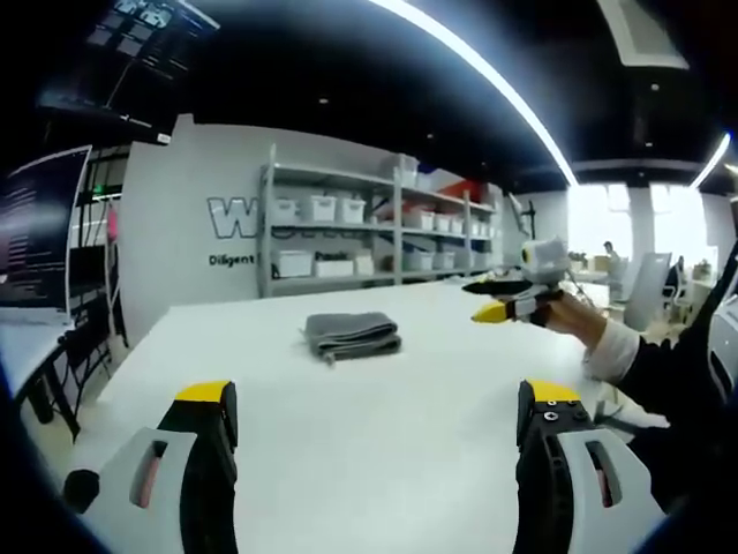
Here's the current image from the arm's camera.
How far off is the point at [578, 216] from the desk seen at [381, 462]? Answer: 6.15 m
camera-to-point at [502, 185] minus camera-to-desk seen at [381, 462]? Answer: 4.73 m
how far away is the point at [219, 299] from the camera in this shot Answer: 2.29 m
How far off is the point at [197, 247] from the point at [502, 185]? Answer: 5.95 m
Give the depth of the point at [560, 232] relative to the camera. Answer: 4.35 m
Estimate how far from the lens the point at [393, 302] is. Answer: 0.99 m
quick q: the point at [578, 216] under 3 m from the cam? Answer: no
